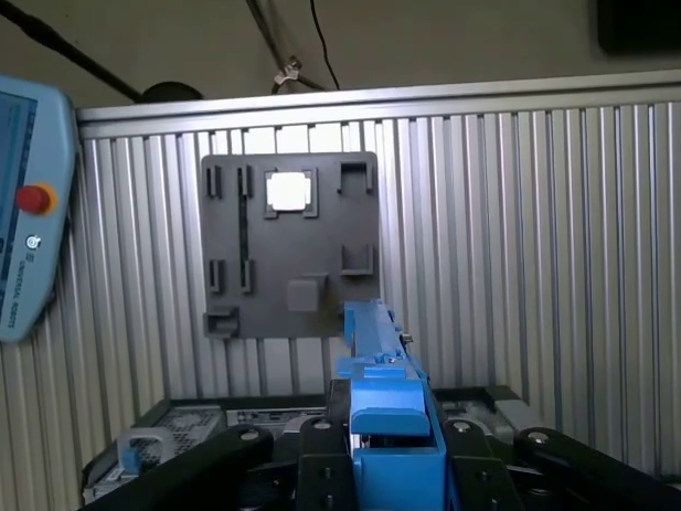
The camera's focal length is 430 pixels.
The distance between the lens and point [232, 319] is 502 millimeters.
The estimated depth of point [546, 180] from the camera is 508 millimeters.
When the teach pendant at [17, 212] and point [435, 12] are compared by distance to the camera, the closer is the teach pendant at [17, 212].
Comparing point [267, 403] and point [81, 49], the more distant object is point [81, 49].
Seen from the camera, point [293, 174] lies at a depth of 492 millimeters.
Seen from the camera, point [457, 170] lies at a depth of 509 millimeters.
